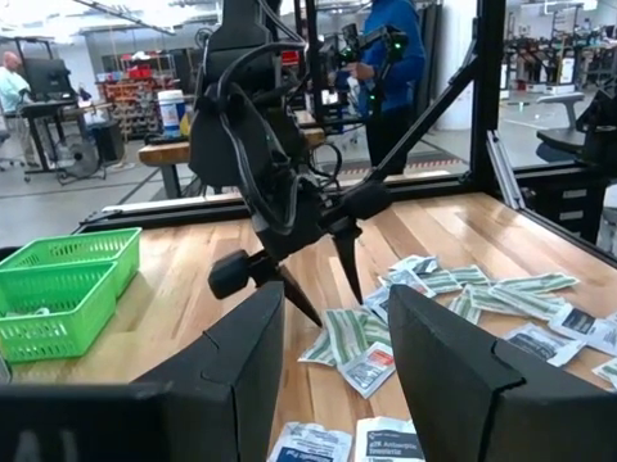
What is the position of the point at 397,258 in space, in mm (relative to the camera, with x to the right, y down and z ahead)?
(118, 37, 553)

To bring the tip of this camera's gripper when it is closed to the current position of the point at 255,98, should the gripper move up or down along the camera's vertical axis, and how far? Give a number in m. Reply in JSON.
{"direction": "up", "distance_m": 0.140}

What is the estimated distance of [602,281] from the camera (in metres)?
0.45

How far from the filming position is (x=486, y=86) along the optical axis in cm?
72.3

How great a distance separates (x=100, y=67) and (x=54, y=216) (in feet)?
6.31

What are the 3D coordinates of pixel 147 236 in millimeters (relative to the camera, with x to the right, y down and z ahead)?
(-283, 10, 728)

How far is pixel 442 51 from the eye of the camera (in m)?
3.28

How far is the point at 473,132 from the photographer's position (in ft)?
2.49

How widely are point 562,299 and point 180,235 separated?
56.8 centimetres

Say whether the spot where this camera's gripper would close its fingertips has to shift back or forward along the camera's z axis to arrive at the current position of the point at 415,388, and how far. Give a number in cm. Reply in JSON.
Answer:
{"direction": "back", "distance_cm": 2.2}

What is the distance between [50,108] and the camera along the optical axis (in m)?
4.54

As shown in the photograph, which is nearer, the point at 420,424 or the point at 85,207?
the point at 420,424

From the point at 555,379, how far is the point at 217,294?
13.92 inches

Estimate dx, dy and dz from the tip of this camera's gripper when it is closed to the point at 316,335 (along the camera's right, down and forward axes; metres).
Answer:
(-0.001, 0.083, 0.301)

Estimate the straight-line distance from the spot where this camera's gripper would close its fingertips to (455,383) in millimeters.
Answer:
42

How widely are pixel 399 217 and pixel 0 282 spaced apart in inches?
22.21

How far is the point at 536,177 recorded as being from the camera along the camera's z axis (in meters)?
0.79

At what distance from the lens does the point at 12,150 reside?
506.1cm

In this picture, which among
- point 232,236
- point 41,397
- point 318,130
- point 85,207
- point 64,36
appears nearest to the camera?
point 41,397

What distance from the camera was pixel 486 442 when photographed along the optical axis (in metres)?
0.06

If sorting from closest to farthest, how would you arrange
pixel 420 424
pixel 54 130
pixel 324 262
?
pixel 420 424 < pixel 324 262 < pixel 54 130

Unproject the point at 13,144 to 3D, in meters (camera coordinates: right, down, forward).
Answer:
(-3.604, -1.060, 5.032)

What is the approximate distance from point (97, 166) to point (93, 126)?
0.45 m

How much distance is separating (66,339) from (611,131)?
36.75 inches

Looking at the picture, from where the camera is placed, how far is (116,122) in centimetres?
469.0

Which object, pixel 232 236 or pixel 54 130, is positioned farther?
pixel 54 130

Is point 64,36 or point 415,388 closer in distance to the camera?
point 415,388
